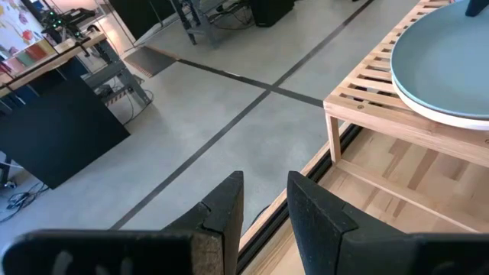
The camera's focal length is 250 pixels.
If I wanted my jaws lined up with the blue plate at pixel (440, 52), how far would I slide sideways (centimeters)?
right by 25.5 centimeters

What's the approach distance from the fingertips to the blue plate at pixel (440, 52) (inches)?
roughly 10.3 inches

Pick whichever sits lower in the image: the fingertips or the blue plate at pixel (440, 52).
the fingertips

